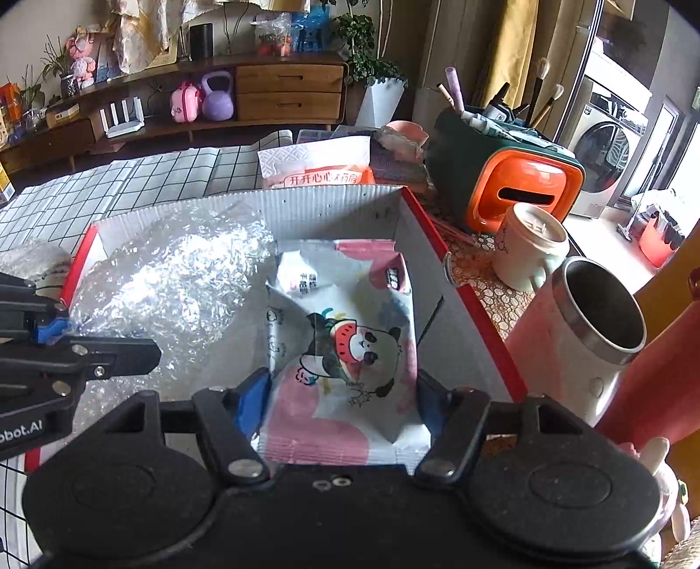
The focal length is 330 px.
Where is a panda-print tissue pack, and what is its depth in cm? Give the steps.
Pixel: (341, 335)
Endpoints: (268, 348), (416, 356)
Span in pixels = √((416 - 268)² + (356 - 348)²) = 148 px
Physical span ≈ 7.0 cm
Distance = focal length × physical span / span in pixels = 330 × 7.0 / 148 = 15.6 cm
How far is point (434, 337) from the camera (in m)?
0.234
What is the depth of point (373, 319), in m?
0.162
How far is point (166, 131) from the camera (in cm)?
130.8
